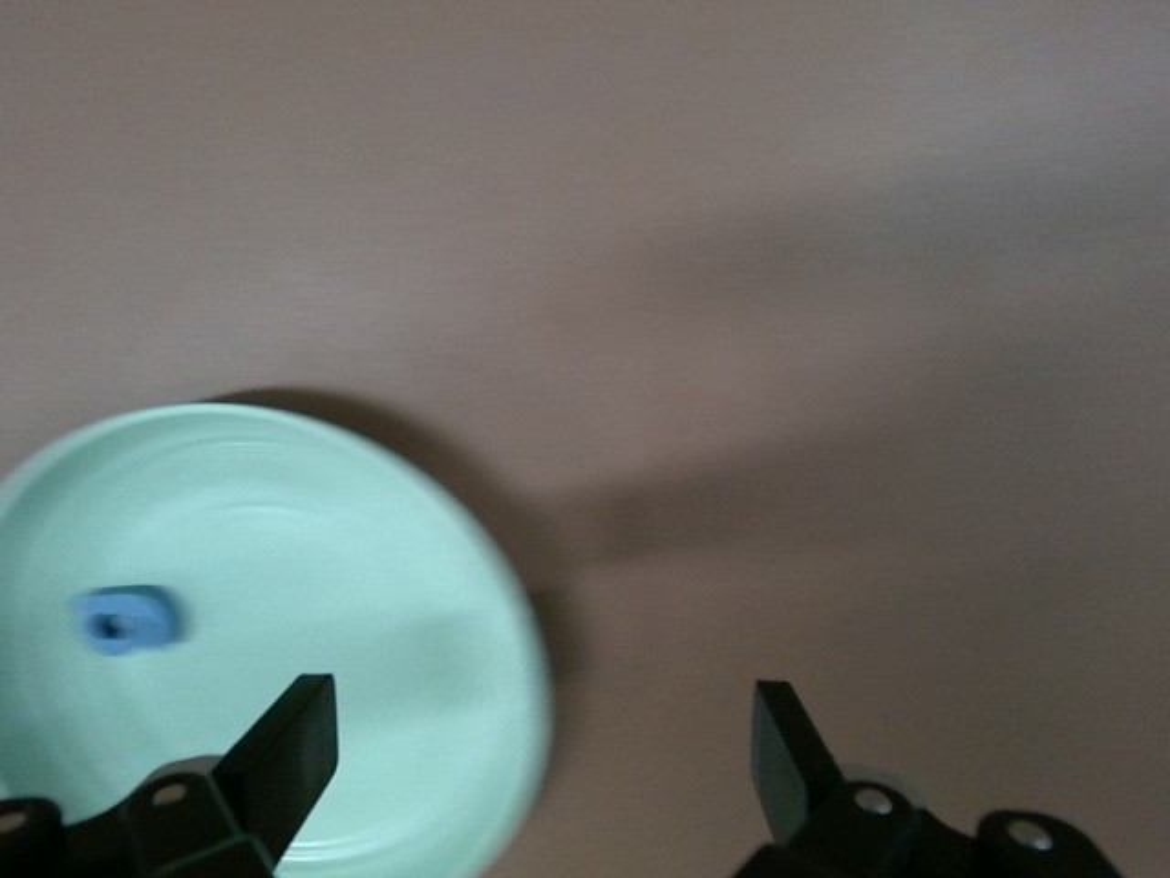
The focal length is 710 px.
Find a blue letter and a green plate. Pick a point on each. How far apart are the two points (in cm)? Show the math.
Blue letter: at (127, 621), depth ≈ 24.7 cm
Green plate: at (366, 602), depth ≈ 24.9 cm
Difference across the image ≈ 8.4 cm
Depth difference = 24.9 − 24.7 = 0.2 cm
Straight-line distance = √(difference across the image² + depth difference²) = √(8.4² + 0.2²) = 8.4 cm
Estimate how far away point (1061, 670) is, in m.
0.255
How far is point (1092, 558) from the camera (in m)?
0.246
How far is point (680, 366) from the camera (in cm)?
23.5
